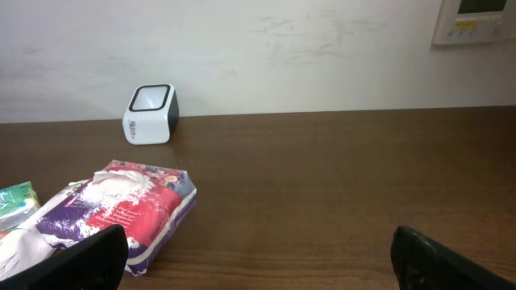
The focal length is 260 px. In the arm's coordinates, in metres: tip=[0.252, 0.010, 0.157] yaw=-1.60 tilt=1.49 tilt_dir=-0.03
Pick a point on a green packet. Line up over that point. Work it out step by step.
Green packet: pixel (18, 197)
Spot straight below the gripper: below the picture
Offset right in the picture ~ -0.307 m
Offset up in the picture ~ 0.184 m
Picture right, in the arm's axes = (cos(yaw), sin(yaw)) = (cos(-1.60), sin(-1.60)) = (-0.029, -1.000)
Picture up, in the arm's axes = (-sin(yaw), cos(yaw)) = (1.000, -0.029)
Move = offset right * picture right + offset up * picture up = -0.307 * (-0.029, -1.000) + 0.184 * (1.000, -0.029) = (0.193, 0.302) m
Goal = tip + move = (0.252, 0.010) + (0.193, 0.302) = (0.445, 0.312) m
Distance to move = sqrt(0.193**2 + 0.302**2) = 0.358 m
Lined up already (within 0.02 m)? 0.358 >= 0.02, so no
